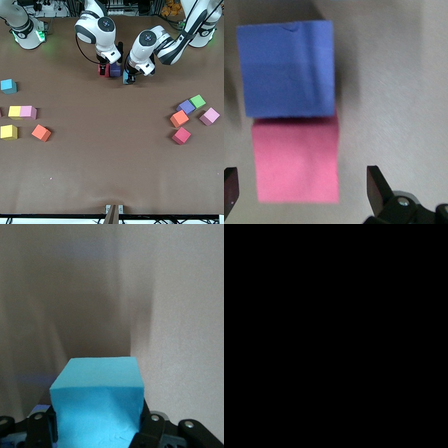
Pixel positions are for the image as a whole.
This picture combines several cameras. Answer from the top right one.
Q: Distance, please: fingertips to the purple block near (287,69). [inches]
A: Roughly 3 inches
